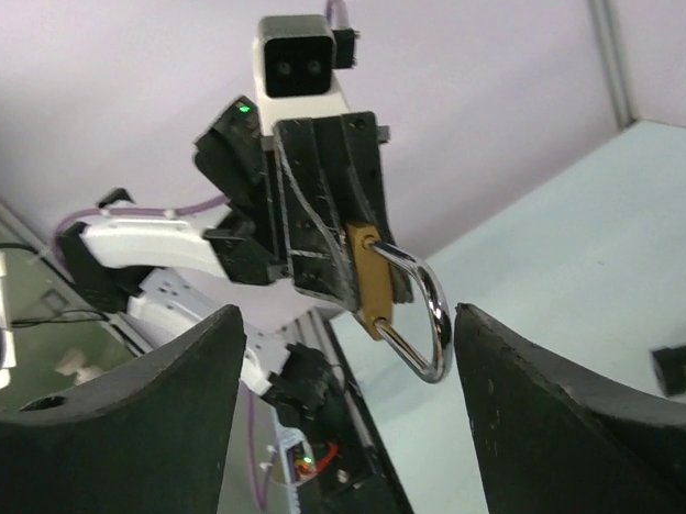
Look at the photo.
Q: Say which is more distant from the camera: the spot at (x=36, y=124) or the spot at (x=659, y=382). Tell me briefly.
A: Probably the spot at (x=36, y=124).
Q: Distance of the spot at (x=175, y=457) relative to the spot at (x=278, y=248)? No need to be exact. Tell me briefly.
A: 21 cm
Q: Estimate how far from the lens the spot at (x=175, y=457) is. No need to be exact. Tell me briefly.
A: Estimated at 9 cm.
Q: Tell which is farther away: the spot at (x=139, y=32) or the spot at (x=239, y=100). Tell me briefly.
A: The spot at (x=139, y=32), by depth.
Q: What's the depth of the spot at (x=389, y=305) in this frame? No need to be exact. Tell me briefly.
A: Around 22 cm.
